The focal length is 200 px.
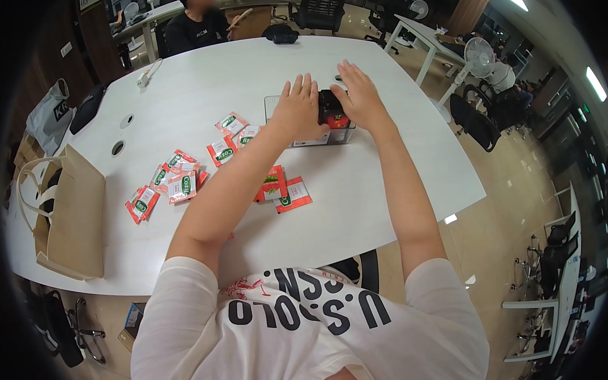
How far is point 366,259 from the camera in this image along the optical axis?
51.4 centimetres

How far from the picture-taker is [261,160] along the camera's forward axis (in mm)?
310

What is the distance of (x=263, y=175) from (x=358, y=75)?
295 mm

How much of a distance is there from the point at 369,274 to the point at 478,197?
0.471 m

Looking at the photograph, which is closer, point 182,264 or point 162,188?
point 182,264

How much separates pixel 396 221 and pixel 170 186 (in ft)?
1.599

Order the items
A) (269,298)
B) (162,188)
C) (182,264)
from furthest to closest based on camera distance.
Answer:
(162,188)
(269,298)
(182,264)

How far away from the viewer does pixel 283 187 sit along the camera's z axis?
42.3cm

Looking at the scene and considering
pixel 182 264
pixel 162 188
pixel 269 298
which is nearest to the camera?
pixel 182 264

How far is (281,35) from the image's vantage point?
684 millimetres

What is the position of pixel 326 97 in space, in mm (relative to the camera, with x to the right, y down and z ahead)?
(50, -213, 431)

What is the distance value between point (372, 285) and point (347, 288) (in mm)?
260

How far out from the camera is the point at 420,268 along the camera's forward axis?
27.6cm

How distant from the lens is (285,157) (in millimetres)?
482

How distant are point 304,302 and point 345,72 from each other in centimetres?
45.0

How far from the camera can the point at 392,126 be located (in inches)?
14.03

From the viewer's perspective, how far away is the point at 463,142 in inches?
55.55

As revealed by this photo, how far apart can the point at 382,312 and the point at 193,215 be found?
0.312m

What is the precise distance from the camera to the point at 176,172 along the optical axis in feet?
1.312

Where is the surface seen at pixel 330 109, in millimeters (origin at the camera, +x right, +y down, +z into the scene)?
(58, -180, 427)

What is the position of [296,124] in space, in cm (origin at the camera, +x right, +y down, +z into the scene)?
(-1.3, -11.2, 33.2)

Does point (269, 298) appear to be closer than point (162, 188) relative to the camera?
Yes
